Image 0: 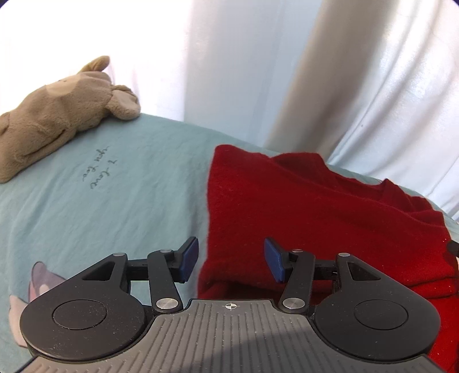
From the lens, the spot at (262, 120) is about 39.0 cm away.
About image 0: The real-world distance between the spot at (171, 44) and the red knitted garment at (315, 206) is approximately 36.9 cm.
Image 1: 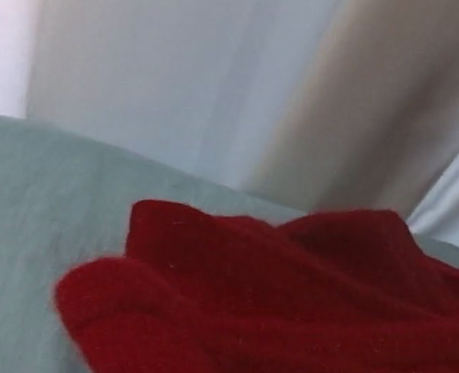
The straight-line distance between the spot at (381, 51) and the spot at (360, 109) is 4.6 cm.
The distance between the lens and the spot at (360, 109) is 34.9 cm.
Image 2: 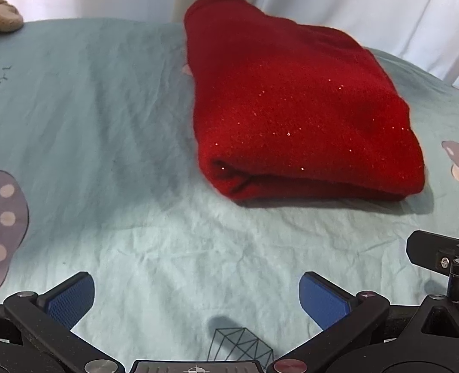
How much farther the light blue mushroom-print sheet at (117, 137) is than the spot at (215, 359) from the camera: 10.3 cm.
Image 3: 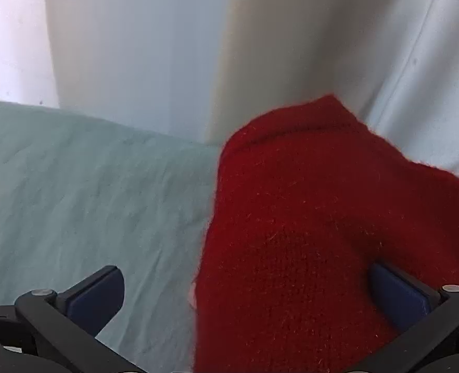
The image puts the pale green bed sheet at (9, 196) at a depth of 24.0 cm.
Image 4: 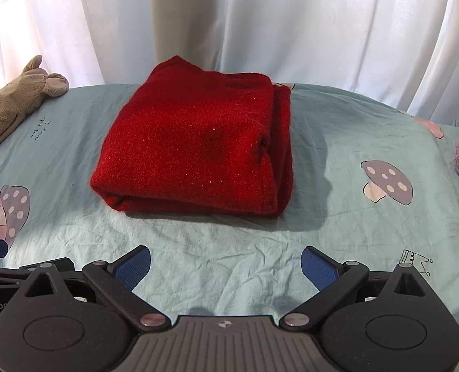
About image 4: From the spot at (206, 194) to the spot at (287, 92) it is 22.4 cm.
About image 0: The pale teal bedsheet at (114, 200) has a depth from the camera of 23.7 cm.
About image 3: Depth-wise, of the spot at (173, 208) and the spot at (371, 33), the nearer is the spot at (173, 208).
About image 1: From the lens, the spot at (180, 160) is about 38.9 cm away.
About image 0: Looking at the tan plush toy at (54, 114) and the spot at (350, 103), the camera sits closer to the tan plush toy at (54, 114).
